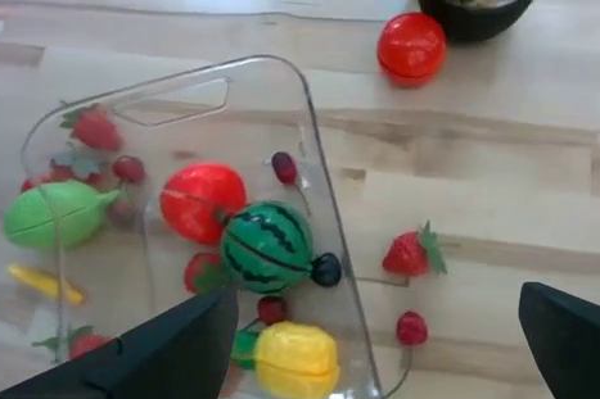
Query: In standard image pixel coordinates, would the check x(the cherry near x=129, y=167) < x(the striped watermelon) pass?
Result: Yes
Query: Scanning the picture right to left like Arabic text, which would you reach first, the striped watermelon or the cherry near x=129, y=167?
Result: The striped watermelon
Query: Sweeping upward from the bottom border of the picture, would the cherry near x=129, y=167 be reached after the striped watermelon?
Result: Yes
